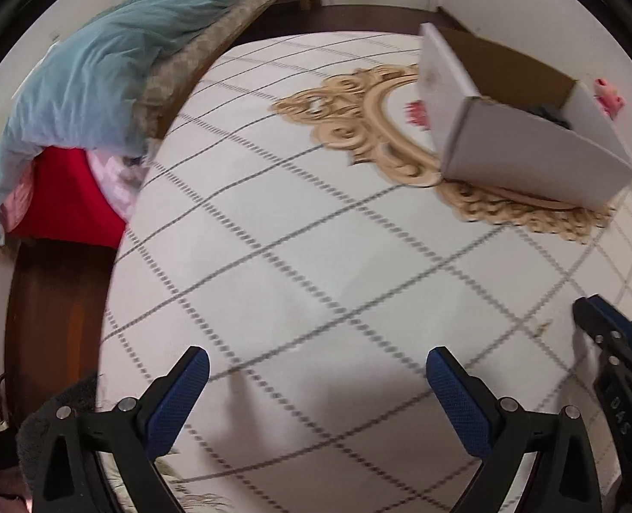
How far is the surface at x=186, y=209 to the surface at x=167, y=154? 0.079 meters
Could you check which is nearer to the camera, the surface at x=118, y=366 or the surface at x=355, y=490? the surface at x=355, y=490
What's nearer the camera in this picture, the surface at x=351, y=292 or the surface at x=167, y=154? the surface at x=351, y=292
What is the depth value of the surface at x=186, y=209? 0.175 meters
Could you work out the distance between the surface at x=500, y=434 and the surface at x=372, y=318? 0.090 meters
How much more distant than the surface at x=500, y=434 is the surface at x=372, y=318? 0.086 meters
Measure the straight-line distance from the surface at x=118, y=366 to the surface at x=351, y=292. 0.170 meters
